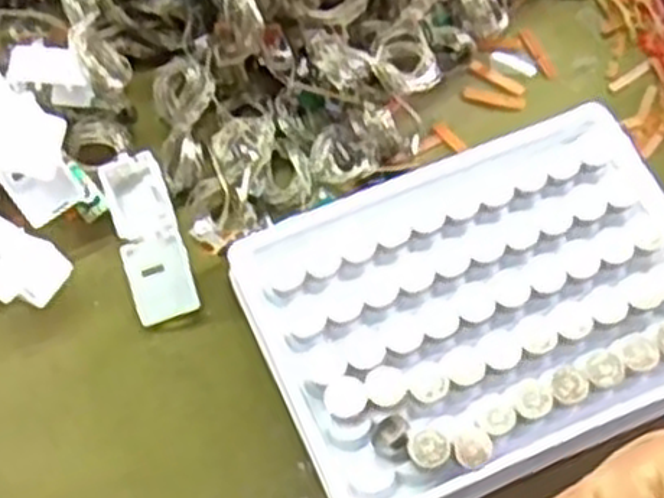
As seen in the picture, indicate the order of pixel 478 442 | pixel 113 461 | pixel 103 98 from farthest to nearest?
pixel 103 98 > pixel 113 461 > pixel 478 442

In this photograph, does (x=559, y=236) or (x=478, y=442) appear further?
(x=559, y=236)

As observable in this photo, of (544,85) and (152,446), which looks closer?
(152,446)

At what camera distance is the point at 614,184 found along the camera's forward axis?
1.038 feet

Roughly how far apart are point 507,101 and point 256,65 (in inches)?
3.52

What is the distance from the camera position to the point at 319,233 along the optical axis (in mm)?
309

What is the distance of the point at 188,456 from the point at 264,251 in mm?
66

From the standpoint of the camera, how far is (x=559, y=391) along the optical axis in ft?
0.928

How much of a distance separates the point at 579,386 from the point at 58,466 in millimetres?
155

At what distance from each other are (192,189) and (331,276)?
0.066 metres

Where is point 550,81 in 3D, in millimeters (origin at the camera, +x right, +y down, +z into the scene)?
(78, -60, 366)

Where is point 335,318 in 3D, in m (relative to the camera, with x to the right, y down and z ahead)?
(0.001, 0.020, 0.294)

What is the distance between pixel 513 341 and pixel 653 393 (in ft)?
0.144

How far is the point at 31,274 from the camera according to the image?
0.313 m

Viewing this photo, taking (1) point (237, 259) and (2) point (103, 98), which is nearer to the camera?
(1) point (237, 259)

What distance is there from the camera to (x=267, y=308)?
297mm

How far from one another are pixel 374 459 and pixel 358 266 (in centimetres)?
5.8

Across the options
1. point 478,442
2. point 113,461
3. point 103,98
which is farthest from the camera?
point 103,98

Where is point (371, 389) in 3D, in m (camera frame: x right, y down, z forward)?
(0.011, 0.039, 0.283)

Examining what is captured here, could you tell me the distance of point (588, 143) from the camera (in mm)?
320

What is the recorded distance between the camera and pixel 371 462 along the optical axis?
0.910 ft

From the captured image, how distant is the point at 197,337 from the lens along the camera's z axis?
0.323m

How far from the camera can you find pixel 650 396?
0.963 ft
